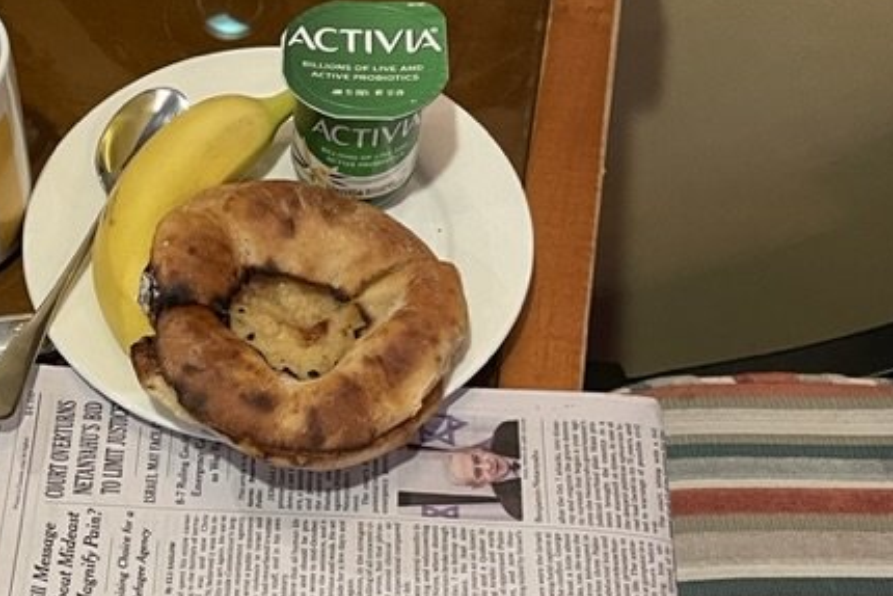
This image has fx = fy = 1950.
the white ceramic plate depth from viewpoint	76.7 cm.
pixel (121, 32) depth from viewpoint	84.1 cm.
pixel (613, 543) depth from viewpoint	69.9 cm.
pixel (779, 468) depth from viewpoint	86.4 cm.
pixel (9, 235) depth from viewpoint	76.9 cm.
pixel (9, 235) → the white ceramic plate @ (428, 208) length	16.5 cm.
